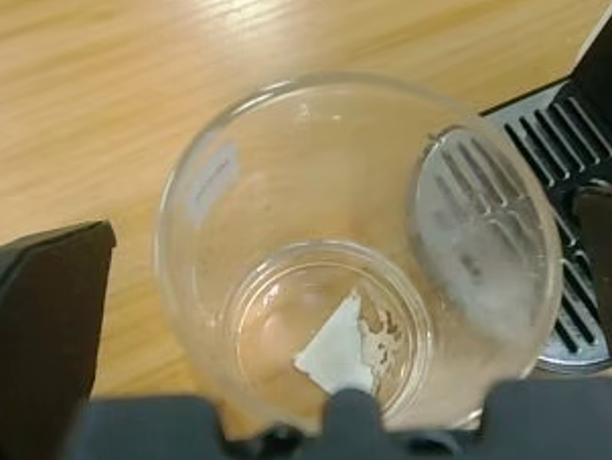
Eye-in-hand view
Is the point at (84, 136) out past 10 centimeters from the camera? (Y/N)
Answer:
Y
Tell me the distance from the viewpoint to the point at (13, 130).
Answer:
approximately 20.4 centimeters
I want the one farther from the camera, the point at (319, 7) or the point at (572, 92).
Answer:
the point at (319, 7)
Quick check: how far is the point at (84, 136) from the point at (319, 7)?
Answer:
approximately 10.1 centimeters
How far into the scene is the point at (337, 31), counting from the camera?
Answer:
approximately 23.3 centimeters
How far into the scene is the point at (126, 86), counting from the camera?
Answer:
approximately 21.5 centimeters
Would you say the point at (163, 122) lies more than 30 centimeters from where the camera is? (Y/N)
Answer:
N
